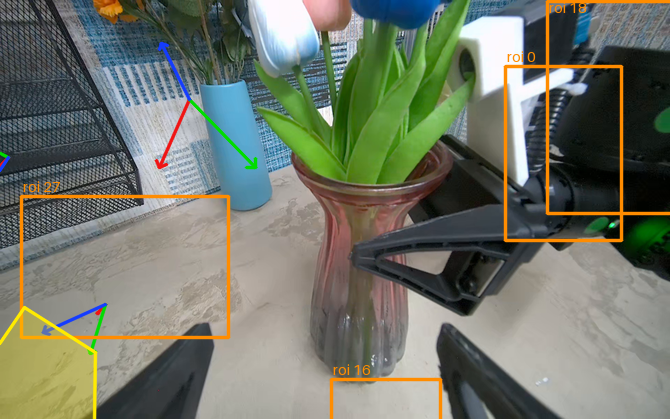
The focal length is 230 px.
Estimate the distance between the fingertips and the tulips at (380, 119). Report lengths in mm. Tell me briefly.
approx 98 mm
